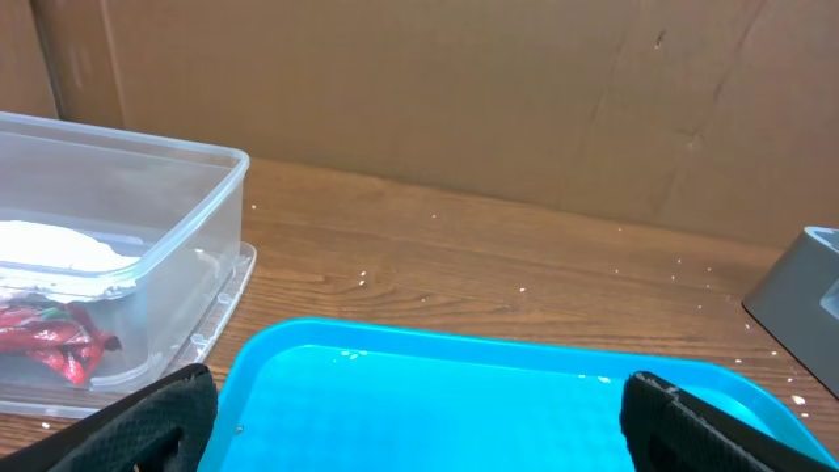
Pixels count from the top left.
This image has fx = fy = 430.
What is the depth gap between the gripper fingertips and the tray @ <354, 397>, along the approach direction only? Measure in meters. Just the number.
0.139
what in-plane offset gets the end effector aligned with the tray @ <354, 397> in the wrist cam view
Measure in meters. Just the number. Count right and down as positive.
[-0.044, 0.150]
